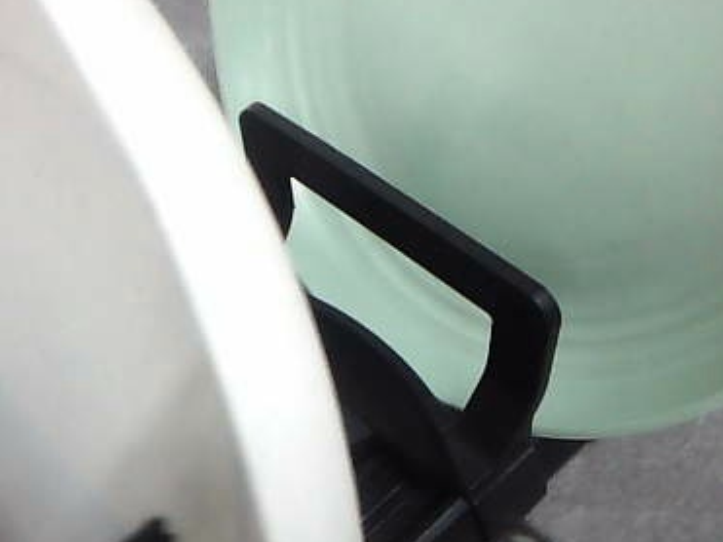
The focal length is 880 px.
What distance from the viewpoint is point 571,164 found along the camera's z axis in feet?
0.773

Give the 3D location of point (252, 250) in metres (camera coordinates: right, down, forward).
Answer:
(-0.011, -0.002, 0.087)

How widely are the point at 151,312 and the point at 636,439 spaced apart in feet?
0.579

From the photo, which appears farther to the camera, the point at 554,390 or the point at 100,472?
the point at 554,390

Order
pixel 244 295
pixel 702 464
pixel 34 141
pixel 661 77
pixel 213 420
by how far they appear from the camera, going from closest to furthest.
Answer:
pixel 244 295
pixel 213 420
pixel 34 141
pixel 661 77
pixel 702 464

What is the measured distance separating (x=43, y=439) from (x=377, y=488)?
9.5cm

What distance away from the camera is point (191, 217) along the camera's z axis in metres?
0.083

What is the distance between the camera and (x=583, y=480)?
0.839 ft

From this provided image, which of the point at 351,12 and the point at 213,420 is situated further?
the point at 351,12

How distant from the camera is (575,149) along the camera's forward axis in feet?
0.769

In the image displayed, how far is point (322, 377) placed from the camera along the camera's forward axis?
0.304ft

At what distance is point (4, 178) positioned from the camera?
0.551 ft

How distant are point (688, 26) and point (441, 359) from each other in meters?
0.104

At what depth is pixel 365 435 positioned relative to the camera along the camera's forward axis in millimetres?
250

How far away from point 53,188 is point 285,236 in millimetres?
124

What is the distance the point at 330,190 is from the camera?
239 millimetres

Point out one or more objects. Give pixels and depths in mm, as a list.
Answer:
- white plate [18, 316]: 178 mm

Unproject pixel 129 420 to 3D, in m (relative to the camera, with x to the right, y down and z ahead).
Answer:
(-0.040, 0.025, 0.149)
